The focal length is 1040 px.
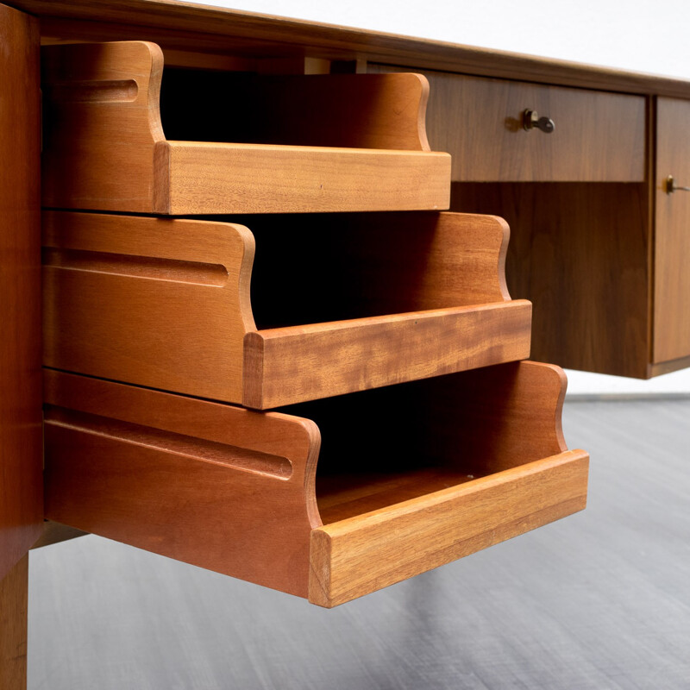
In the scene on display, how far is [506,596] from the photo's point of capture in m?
1.79

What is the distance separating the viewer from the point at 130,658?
5.00ft

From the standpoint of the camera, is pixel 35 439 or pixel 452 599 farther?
pixel 452 599

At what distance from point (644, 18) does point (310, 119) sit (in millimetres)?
2459

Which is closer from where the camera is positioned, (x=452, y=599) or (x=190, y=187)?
(x=190, y=187)

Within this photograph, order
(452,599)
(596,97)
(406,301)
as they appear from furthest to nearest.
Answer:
(452,599) → (596,97) → (406,301)

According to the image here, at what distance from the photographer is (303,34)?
0.99 m

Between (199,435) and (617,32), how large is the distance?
279 centimetres

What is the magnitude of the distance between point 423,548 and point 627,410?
8.31 feet

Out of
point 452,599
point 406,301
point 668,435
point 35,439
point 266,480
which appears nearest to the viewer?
point 266,480

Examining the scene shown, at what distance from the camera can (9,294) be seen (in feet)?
2.79

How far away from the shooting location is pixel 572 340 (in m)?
1.73

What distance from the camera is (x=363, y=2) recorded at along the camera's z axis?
2.98m

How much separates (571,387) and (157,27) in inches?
105

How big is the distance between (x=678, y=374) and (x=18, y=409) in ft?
9.96

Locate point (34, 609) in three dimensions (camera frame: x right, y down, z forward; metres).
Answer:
(-0.51, 0.43, 1.70)

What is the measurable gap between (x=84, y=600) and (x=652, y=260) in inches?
41.8

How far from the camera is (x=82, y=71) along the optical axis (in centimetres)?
87

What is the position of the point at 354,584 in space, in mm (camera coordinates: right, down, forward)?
(7, 179, 780)

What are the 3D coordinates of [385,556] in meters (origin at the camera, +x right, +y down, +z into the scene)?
(0.03, 0.16, 0.81)

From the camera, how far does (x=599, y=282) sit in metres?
1.65

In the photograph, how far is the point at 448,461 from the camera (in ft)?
3.85
